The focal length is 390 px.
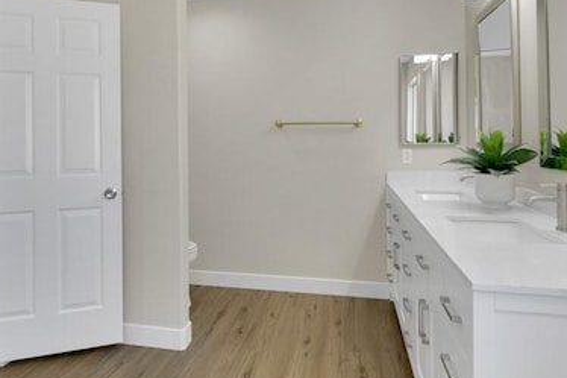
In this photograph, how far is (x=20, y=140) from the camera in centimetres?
198

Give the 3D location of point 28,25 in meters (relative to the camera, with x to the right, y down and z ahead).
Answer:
(-1.37, -0.88, 1.92)

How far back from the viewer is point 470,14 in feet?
9.05

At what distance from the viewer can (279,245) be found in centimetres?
325

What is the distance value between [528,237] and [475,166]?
1.76 ft

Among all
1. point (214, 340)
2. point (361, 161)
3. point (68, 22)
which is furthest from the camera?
point (361, 161)

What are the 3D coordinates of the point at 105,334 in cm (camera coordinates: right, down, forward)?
(-102, 81, 229)

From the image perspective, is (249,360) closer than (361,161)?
Yes

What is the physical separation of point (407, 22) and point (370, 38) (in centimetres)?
28

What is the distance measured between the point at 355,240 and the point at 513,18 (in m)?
1.80

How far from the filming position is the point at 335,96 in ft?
10.0

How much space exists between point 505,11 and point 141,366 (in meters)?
2.74

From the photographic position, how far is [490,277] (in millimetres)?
1043

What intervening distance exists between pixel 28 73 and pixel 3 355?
1485 mm

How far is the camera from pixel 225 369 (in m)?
2.18

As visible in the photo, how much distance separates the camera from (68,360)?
2.20 m

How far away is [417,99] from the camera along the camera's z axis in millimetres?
2931

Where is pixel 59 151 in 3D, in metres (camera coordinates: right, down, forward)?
(-1.23, -0.21, 2.07)

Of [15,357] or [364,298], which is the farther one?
[364,298]

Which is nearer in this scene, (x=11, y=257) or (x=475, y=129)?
(x=11, y=257)

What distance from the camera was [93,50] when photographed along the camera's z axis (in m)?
2.07

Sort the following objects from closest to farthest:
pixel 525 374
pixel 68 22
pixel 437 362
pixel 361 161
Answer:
pixel 525 374, pixel 437 362, pixel 68 22, pixel 361 161

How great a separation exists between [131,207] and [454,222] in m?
1.72
